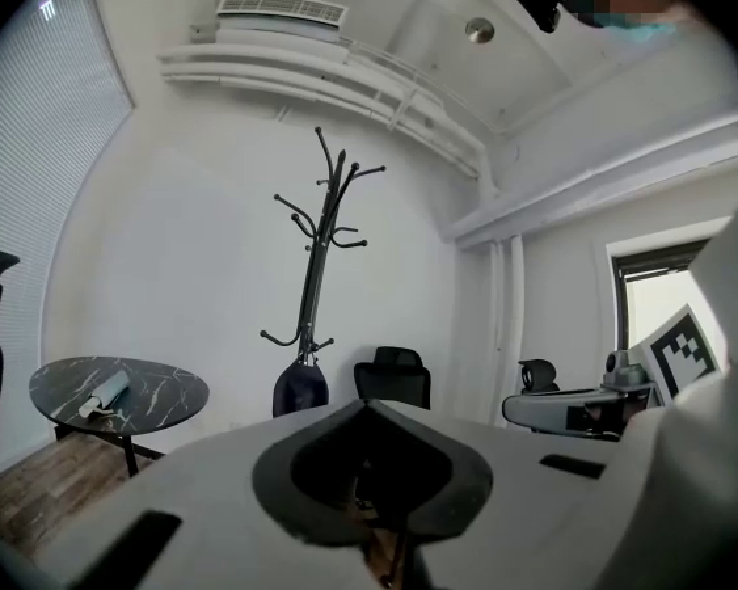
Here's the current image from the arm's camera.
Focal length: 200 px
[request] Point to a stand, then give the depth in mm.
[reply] (321, 260), 584 mm
